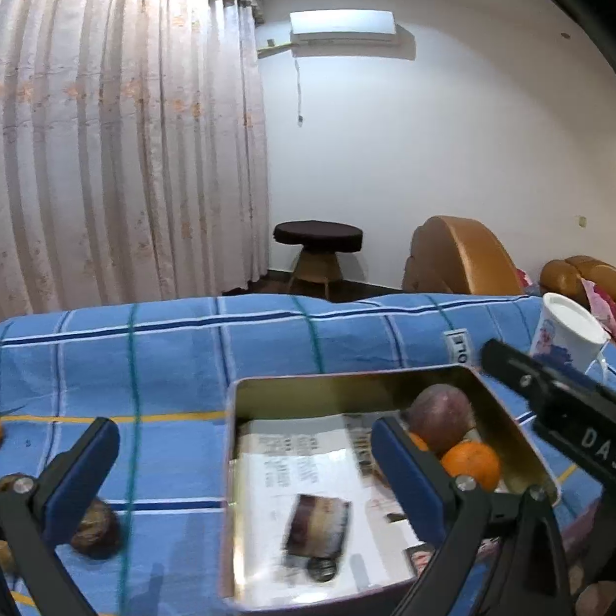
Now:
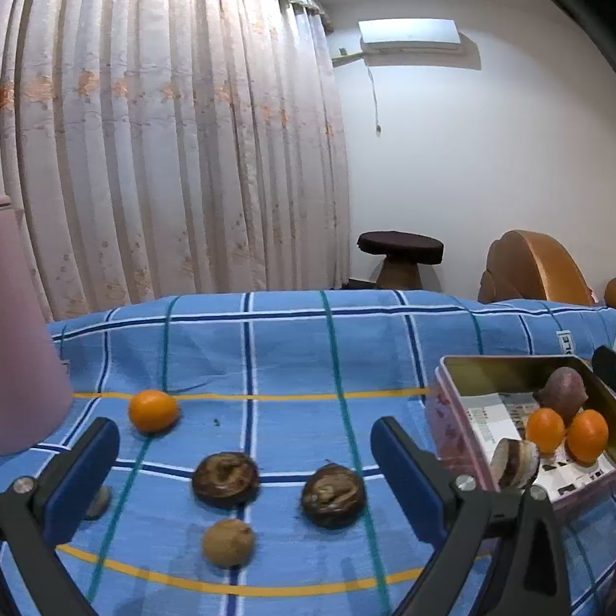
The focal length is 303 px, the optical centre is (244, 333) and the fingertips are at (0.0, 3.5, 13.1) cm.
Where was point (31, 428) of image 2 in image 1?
out of view
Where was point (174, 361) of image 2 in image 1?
[5, 383]
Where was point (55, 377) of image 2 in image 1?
out of view
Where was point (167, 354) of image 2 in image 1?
[0, 377]
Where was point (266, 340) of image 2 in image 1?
[73, 361]
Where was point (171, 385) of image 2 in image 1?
[3, 406]
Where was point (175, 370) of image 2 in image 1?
[6, 392]
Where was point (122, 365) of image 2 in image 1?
out of view
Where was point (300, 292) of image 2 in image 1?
[115, 307]
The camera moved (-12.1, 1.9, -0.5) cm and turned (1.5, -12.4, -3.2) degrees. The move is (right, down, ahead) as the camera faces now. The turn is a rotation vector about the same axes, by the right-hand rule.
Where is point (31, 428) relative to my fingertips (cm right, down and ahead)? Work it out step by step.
Same point in image 1: out of view, so can't triangulate
Estimated depth ≈ 21.1 cm
Right of the camera ≈ -18.9 cm
Down from the camera ≈ 8.4 cm
From the fingertips = (right, down, depth) − fingertips = (-18.9, 8.4, 21.1) − (0.0, 3.5, 13.1) = (-18.9, 4.9, 8.0) cm
Would closing now pinch that exact spot? no
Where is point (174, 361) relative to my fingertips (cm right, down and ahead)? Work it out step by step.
Same point in image 1: (5, 383)
Lens distortion: too large to triangulate
Estimated depth ≈ 27.7 cm
Right of the camera = (x − centre x) × depth / focal length = (174 − 244) × 27.7 / 303 = -6.4 cm
Down from the camera = (y − centre y) × depth / focal length = (361 − 333) × 27.7 / 303 = 2.6 cm
From the fingertips = (right, down, depth) − fingertips = (-6.4, 2.6, 27.7) − (0.0, 3.5, 13.1) = (-6.4, -0.9, 14.6) cm
Would closing now pinch that exact spot? no
